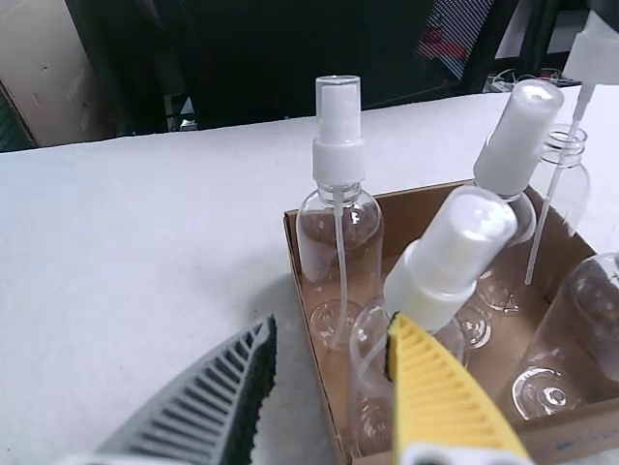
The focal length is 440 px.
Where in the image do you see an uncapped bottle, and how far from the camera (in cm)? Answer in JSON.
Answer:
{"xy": [570, 199], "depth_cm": 22.2}

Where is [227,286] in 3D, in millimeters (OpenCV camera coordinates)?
(-59, 37, 309)

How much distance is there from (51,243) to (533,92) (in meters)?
0.355

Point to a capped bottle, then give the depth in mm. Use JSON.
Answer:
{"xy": [450, 252], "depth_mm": 119}

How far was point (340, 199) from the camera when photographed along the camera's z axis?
0.654ft

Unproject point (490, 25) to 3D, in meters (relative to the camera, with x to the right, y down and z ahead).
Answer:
(0.250, -0.289, 0.609)

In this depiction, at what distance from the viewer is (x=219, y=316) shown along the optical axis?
0.289 meters

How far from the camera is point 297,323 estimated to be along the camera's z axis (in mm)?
281

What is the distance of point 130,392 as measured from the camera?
0.252m

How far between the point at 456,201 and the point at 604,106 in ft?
1.509

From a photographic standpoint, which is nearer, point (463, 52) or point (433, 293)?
point (433, 293)

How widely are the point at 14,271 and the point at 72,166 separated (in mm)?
149

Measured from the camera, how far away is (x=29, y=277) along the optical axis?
0.327 m

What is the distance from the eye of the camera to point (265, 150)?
1.459 ft

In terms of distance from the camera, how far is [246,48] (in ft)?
1.911

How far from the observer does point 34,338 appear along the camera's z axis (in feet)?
0.930

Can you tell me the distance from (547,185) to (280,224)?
0.199 m
